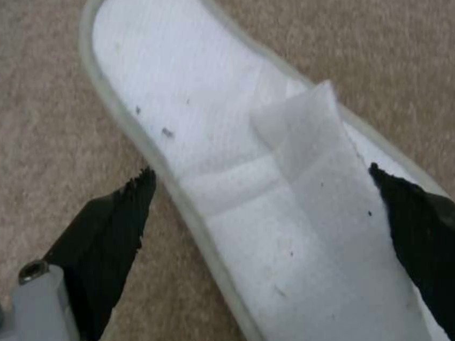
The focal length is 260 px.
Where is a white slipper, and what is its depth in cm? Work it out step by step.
Pixel: (253, 152)
Opposite edges: (190, 230), (366, 123)
Apparent size = sqrt((366 - 190)^2 + (230 - 123)^2) = 206 px
True size: about 11.7 cm
Distance = focal length * true size / apparent size = 260 * 11.7 / 206 = 14.8 cm
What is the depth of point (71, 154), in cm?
16.2
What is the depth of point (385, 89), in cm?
16.8
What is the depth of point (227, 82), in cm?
16.2
